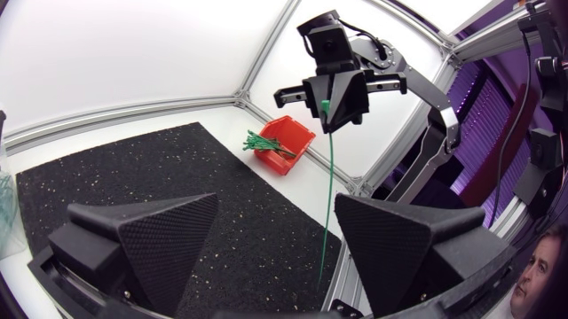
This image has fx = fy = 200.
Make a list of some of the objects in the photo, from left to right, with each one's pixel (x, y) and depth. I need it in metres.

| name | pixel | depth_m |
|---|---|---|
| black speckled rubber mat | [261, 252] | 0.367 |
| red plastic bin | [293, 136] | 0.805 |

